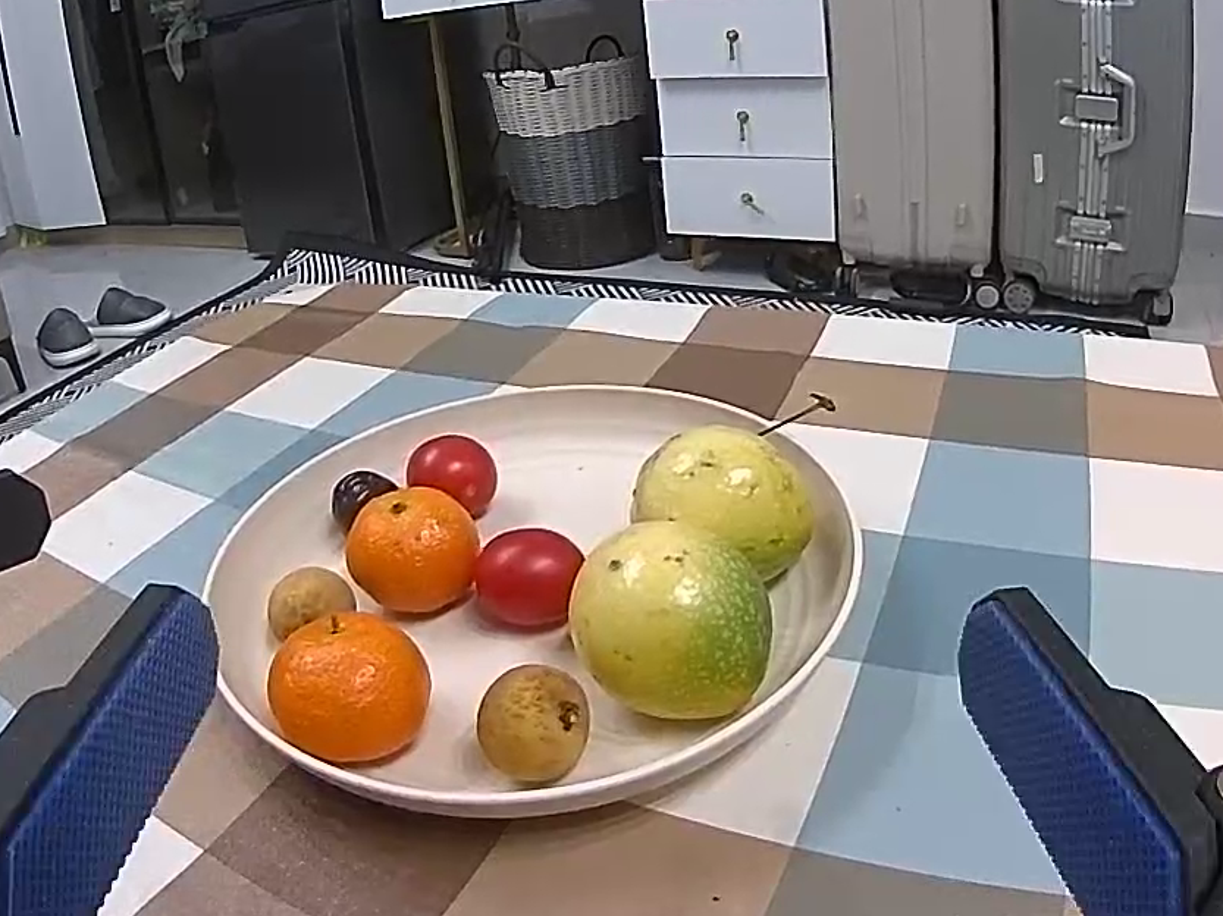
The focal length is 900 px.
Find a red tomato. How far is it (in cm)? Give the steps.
Location: (526, 576)
Edges: (510, 624), (540, 529)
Apparent size = √((540 − 510)² + (624 − 529)²) = 100 px
Actual size ≈ 2.9 cm
Distance = focal length × actual size ÷ apparent size = 900 × 2.9 ÷ 100 = 26.1 cm
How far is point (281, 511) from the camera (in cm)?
29.6
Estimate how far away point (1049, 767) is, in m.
0.080
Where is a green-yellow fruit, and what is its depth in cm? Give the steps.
Location: (673, 621)
Edges: (570, 620), (771, 620)
Apparent size = 771 − 570 = 201 px
Actual size ≈ 4.8 cm
Distance = focal length × actual size ÷ apparent size = 900 × 4.8 ÷ 201 = 21.5 cm
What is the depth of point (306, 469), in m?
0.311
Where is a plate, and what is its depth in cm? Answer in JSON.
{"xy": [565, 449], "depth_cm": 34.5}
